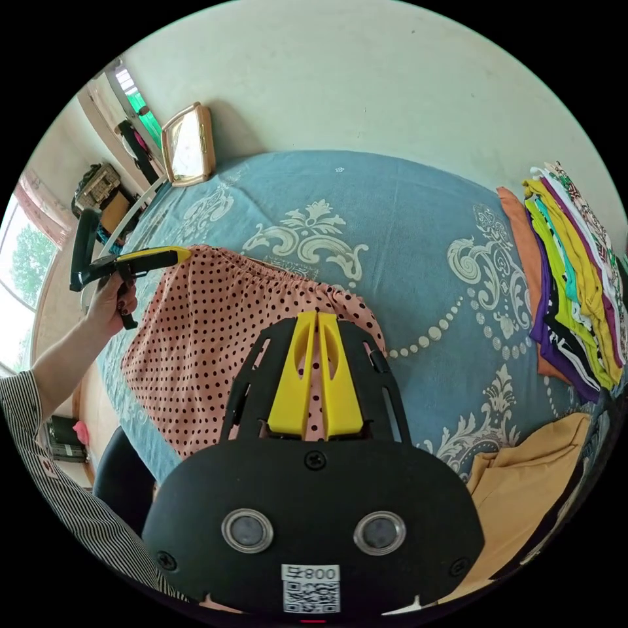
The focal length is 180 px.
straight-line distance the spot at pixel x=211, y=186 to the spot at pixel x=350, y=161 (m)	0.56
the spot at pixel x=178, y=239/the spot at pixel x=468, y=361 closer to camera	spot at pixel x=468, y=361
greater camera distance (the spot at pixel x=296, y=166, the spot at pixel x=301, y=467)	spot at pixel x=296, y=166
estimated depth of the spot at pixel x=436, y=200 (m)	0.33
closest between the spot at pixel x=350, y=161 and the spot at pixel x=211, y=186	spot at pixel x=350, y=161
